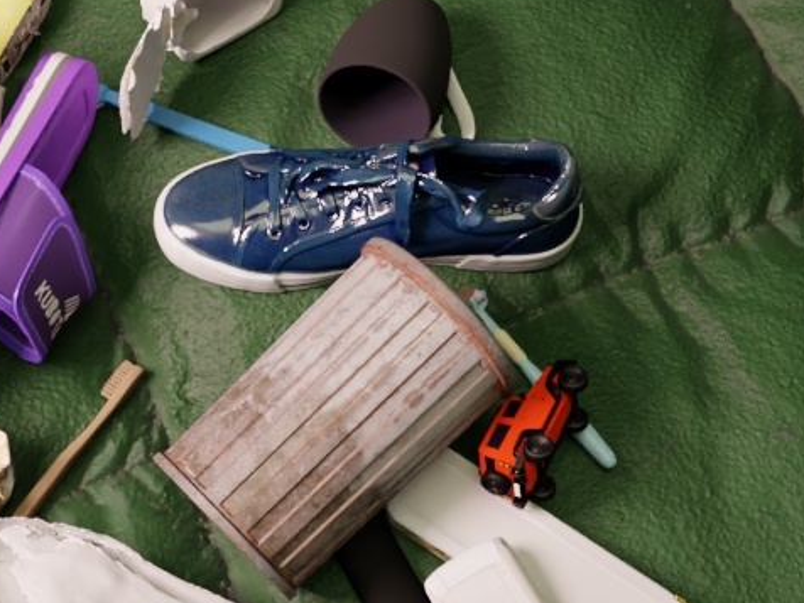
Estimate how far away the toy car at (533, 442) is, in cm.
98.2
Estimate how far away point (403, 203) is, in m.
0.969
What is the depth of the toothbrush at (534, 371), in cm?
103.9
